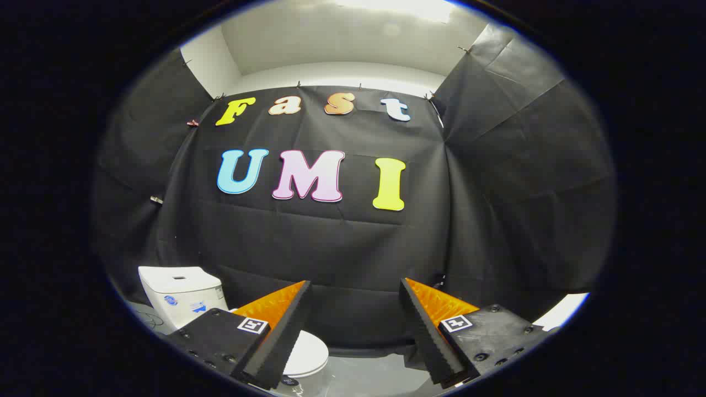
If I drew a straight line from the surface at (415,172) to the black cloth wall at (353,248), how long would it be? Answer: 57 centimetres
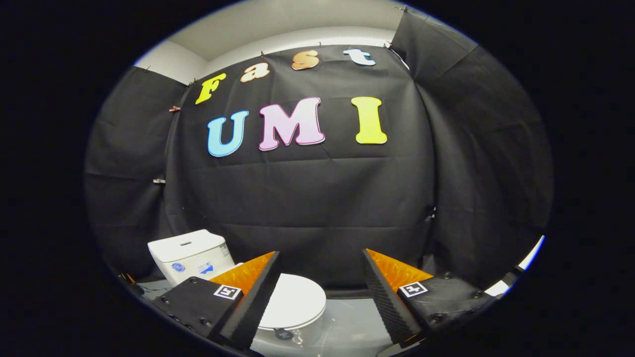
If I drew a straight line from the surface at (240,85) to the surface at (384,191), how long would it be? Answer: 131 centimetres
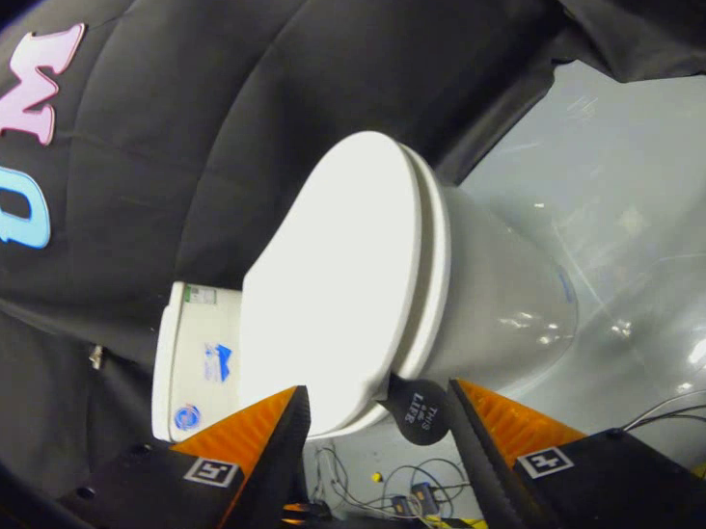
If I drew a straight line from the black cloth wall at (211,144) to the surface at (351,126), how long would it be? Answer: 32 centimetres
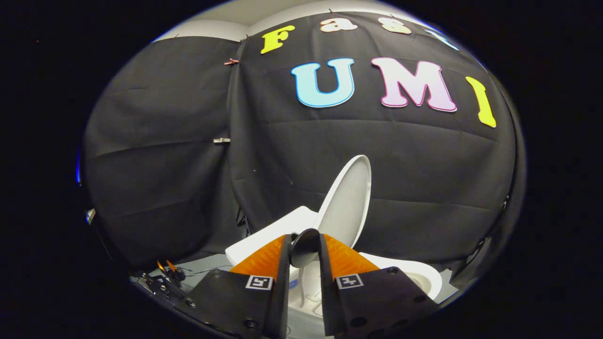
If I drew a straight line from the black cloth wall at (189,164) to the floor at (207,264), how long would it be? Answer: 93 centimetres
